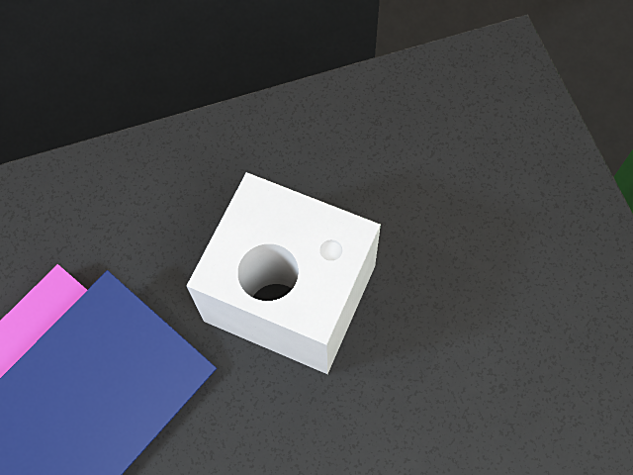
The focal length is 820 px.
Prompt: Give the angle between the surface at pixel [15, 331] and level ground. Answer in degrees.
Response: 0

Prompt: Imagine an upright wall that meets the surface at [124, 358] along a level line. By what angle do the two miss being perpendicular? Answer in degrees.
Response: 14

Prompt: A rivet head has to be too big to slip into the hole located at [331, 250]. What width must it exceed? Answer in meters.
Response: 0.015

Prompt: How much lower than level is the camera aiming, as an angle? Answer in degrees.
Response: 67

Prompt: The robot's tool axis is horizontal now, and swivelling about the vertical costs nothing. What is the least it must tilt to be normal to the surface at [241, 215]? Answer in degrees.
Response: 90

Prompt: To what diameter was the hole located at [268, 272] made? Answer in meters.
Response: 0.039

